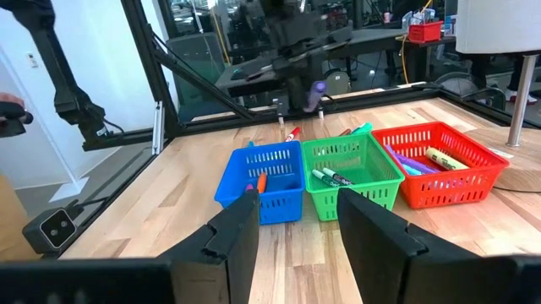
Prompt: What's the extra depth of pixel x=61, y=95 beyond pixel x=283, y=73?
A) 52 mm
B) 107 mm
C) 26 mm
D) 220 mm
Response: D

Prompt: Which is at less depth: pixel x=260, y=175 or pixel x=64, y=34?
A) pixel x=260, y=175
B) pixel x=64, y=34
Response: A

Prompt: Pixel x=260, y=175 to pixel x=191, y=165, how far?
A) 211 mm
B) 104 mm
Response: A

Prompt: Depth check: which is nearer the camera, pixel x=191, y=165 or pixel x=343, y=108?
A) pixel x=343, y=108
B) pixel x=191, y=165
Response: B

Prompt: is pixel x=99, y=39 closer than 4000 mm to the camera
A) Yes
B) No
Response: A

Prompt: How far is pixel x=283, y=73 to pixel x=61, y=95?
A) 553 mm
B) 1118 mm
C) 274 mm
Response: A

